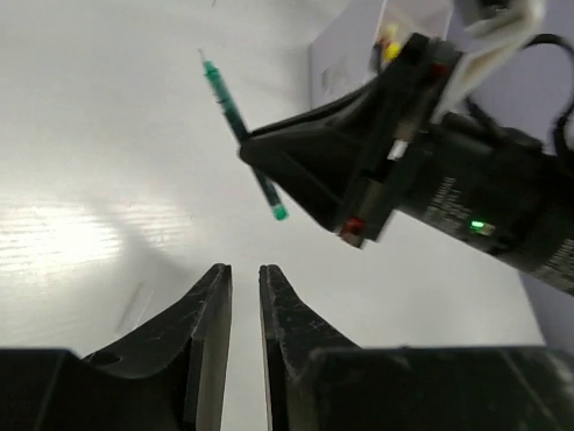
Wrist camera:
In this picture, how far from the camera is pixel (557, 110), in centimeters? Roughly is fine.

71 centimeters

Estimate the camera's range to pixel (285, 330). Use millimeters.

88 millimeters

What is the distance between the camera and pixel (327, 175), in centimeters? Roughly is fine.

26 centimeters

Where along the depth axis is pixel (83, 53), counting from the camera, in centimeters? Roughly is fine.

35 centimeters

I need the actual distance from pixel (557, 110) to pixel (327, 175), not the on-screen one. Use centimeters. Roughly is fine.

61 centimeters

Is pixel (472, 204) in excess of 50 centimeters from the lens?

no

